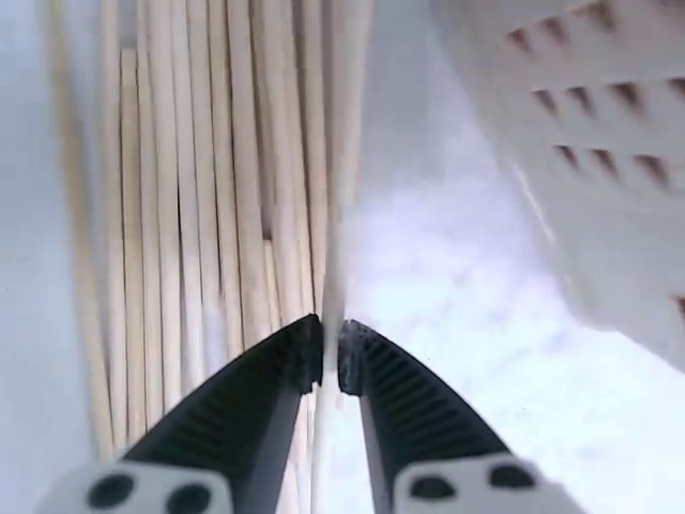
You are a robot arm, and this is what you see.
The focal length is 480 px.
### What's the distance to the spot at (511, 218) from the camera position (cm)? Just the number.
17.7

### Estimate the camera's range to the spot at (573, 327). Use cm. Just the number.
19.4

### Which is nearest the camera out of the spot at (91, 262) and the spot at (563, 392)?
spot at (91, 262)

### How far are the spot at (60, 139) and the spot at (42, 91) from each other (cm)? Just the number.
1.5

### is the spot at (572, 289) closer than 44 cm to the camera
Yes

